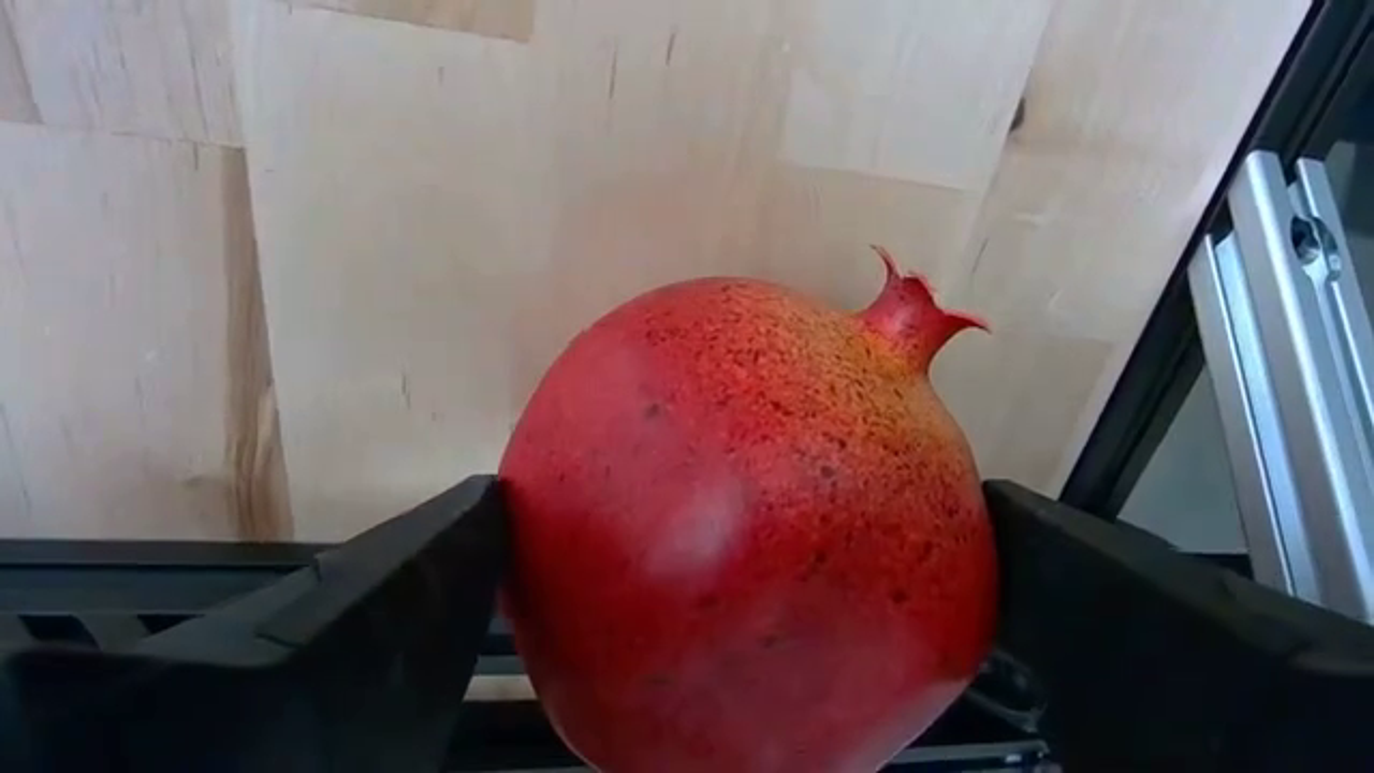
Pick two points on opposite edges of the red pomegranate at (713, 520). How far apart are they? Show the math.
True size ~ 6.2 cm
Endpoints: (510, 531), (984, 506)
Size in pixels = sqrt((984 - 510)**2 + (531 - 506)**2) = 475 px
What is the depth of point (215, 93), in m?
0.102
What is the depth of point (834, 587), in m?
0.079
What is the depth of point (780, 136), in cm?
11.7
